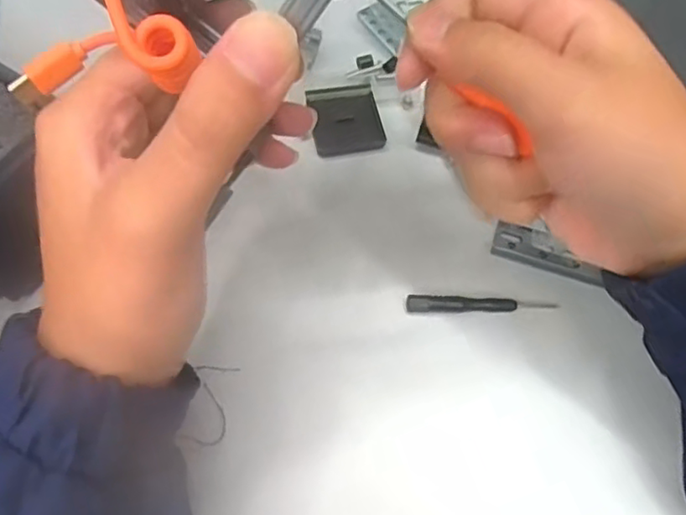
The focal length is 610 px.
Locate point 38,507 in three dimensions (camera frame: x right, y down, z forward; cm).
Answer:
(-8.0, 6.5, 15.9)

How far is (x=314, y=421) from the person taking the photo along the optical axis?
26.0cm

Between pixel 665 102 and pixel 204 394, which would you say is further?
pixel 204 394

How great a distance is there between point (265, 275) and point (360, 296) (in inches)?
1.83

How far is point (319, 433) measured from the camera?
0.258 meters

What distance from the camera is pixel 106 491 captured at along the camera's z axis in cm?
17.2

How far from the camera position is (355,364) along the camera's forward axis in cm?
27.2

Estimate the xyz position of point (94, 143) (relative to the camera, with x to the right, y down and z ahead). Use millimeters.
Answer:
(-71, -33, 175)

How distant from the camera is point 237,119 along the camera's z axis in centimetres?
14.0

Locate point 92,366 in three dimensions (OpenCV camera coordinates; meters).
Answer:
(-0.070, 0.030, 0.170)

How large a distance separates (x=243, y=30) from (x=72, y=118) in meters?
0.073

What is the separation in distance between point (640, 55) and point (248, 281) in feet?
0.610

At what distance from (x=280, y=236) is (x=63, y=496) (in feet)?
0.534

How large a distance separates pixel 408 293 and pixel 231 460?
109mm

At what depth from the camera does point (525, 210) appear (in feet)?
0.714

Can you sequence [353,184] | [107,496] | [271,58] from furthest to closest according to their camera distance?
[353,184]
[107,496]
[271,58]

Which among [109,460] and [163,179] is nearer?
[163,179]

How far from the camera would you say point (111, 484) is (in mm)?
173

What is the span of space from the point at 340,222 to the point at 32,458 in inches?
7.13

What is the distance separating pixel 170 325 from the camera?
174 millimetres

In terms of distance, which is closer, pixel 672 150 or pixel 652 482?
pixel 672 150

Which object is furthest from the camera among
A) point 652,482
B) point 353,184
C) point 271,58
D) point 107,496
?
point 353,184

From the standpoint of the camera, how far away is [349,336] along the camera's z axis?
27.9cm
